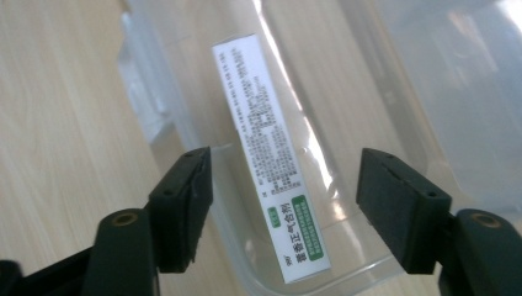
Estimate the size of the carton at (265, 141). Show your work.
True span ≈ 14.0 cm
Edges: (233, 40), (308, 275)
Span in pixels = √((308 − 233)² + (275 − 40)²) = 247 px
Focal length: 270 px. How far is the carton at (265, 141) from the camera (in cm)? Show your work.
Depth = focal length × true span / span in pixels = 270 × 14.0 / 247 = 15.3 cm
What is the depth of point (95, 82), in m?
0.250
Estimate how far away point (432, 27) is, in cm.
25.5
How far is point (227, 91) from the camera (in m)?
0.154
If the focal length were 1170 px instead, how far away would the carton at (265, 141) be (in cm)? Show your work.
Depth = focal length × true span / span in pixels = 1170 × 14.0 / 247 = 66.3 cm
